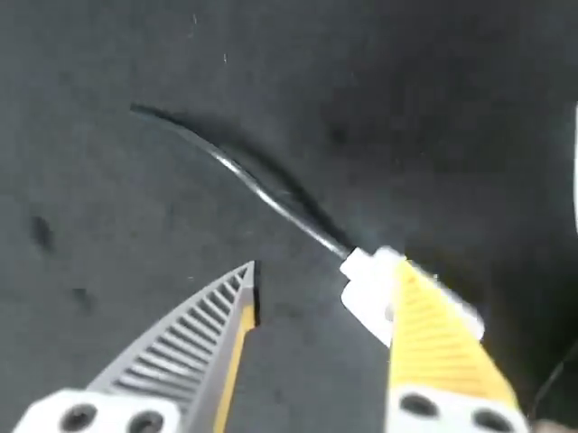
nearest pick (the point at <513, 29>, the point at <173, 244>) ... the point at <513, 29>
est. distance the point at <377, 129> to the black lead at <236, 171> ... 70 millimeters
the point at <377, 129> depth from viewpoint ... 183 millimeters
